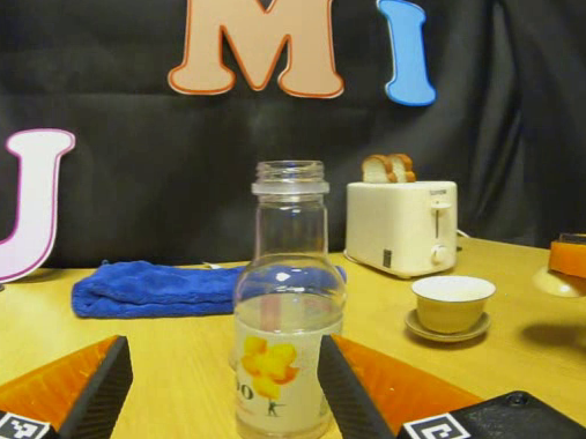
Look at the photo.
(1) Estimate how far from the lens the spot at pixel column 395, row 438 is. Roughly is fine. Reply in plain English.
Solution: Around 3 inches.
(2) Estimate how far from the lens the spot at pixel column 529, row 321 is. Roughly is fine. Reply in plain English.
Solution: Around 14 inches.
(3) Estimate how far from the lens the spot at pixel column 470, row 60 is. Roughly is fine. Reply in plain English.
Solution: Around 36 inches.
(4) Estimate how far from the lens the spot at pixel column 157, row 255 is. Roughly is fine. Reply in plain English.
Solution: Around 27 inches.
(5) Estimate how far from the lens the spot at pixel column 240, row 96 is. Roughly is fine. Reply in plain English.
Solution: Around 27 inches.
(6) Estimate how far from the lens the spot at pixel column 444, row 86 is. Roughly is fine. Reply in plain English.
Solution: Around 36 inches.
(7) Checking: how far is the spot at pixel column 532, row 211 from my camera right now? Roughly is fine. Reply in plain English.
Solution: It's about 41 inches away.
